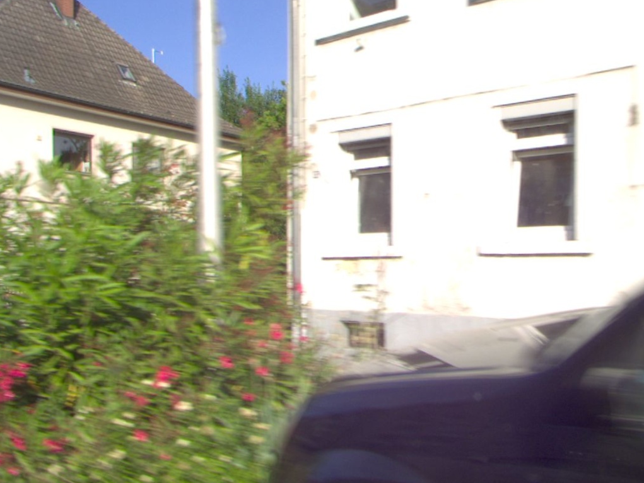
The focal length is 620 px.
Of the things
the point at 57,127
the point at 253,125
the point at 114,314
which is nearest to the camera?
the point at 114,314

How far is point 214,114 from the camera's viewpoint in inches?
171

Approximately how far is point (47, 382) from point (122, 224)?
109cm

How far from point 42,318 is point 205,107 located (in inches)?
63.0

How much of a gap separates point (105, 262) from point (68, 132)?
19623 millimetres

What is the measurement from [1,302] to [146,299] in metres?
0.83

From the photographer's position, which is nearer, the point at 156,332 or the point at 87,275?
the point at 87,275

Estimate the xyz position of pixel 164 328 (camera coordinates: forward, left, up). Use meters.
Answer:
(3.98, 0.94, -0.51)

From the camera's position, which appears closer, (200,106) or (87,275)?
(87,275)

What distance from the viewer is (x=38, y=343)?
396cm

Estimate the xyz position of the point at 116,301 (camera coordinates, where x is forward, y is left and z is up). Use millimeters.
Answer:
(4264, 1298, -380)

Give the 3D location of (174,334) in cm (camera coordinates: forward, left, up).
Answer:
(402, 89, -56)

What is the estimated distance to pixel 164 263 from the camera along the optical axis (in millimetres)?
3909

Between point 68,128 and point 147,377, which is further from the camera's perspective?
point 68,128

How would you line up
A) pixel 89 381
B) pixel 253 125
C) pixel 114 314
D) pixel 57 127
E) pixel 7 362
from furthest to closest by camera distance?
pixel 57 127 > pixel 253 125 > pixel 114 314 > pixel 89 381 > pixel 7 362

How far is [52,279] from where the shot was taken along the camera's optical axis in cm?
373

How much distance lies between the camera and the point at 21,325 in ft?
14.6

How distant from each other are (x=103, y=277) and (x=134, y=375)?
76 centimetres

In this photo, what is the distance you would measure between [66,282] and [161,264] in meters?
0.64

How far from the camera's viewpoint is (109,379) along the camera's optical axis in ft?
12.9

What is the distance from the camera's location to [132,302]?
394 centimetres

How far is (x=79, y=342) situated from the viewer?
4.60 meters

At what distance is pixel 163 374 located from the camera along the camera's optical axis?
12.0ft
